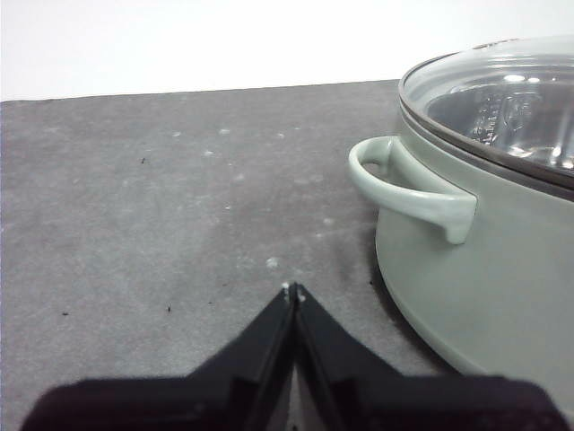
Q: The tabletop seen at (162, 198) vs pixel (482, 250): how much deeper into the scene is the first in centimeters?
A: Measured from the camera, the tabletop seen at (162, 198) sits behind pixel (482, 250) by 24.0 cm.
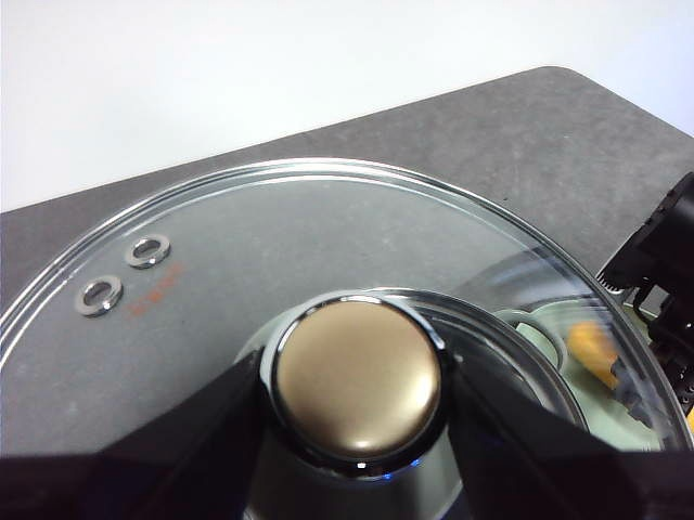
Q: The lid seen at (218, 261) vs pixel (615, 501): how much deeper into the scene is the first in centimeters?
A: Measured from the camera, the lid seen at (218, 261) sits behind pixel (615, 501) by 14.3 cm.
